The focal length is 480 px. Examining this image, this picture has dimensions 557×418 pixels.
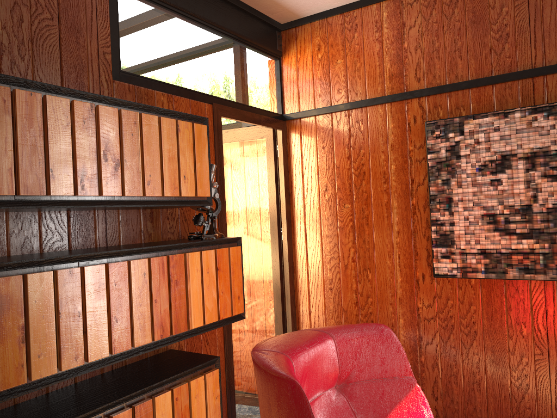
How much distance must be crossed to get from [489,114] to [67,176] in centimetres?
204

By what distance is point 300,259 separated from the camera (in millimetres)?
3208

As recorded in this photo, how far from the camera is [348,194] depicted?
301 cm

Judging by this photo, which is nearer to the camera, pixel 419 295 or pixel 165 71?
pixel 165 71

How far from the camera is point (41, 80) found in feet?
5.93

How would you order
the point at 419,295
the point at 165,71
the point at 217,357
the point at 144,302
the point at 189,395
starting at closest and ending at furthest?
1. the point at 144,302
2. the point at 189,395
3. the point at 217,357
4. the point at 165,71
5. the point at 419,295

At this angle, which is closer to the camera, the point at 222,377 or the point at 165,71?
the point at 165,71

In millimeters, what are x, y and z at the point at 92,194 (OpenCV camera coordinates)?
(-617, -48, 1603)

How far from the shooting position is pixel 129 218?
2.12 metres

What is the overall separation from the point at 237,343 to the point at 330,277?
2.75 ft

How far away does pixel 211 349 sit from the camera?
2.53m

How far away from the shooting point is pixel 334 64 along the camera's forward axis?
305cm

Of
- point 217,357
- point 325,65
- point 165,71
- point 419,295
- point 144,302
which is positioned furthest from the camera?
point 325,65

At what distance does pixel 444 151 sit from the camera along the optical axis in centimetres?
263

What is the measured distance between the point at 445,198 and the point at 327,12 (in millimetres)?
1390

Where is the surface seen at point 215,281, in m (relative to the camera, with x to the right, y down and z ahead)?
(-0.28, 0.32, 2.10)

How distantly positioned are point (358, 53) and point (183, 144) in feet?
4.90

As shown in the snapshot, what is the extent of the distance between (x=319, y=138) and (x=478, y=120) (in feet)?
3.23

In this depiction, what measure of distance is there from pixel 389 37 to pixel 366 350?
2.06 metres

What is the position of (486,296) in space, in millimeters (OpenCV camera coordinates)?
(1114, 468, 2583)

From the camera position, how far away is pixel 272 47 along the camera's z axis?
316 centimetres

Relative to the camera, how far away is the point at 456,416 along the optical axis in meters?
2.68

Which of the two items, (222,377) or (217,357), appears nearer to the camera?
(217,357)
